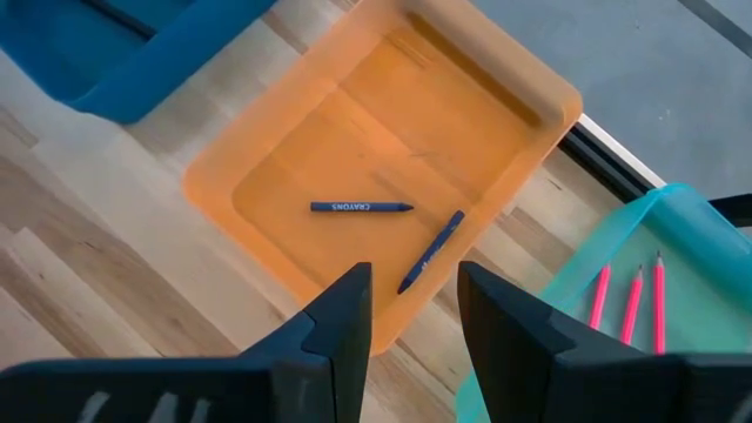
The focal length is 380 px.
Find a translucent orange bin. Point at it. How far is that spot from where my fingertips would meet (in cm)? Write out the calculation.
Where the fingertips would meet: pixel (420, 276), depth ~ 10.9 cm
Translucent orange bin: pixel (388, 165), depth ~ 34.2 cm
Ahead = object depth - fingertip depth = 34.2 - 10.9 = 23.3 cm
Right of the fingertips ~ -0.7 cm
Down from the fingertips ~ -6.0 cm
Straight-line distance = sqrt(ahead**2 + right**2 + down**2) = sqrt(23.3**2 + (-0.7)**2 + (-6.0)**2) = 24.1 cm
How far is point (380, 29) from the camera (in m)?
0.351
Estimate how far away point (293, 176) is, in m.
0.335
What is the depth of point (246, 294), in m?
0.317
